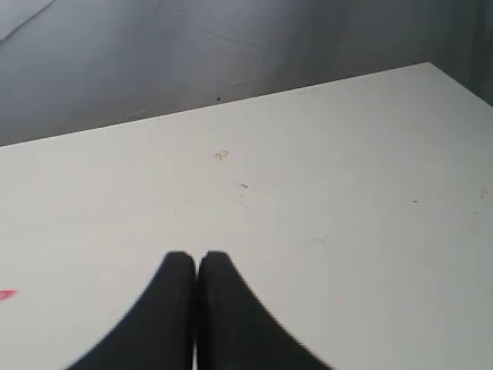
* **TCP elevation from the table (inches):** 8
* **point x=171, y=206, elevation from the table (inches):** 0
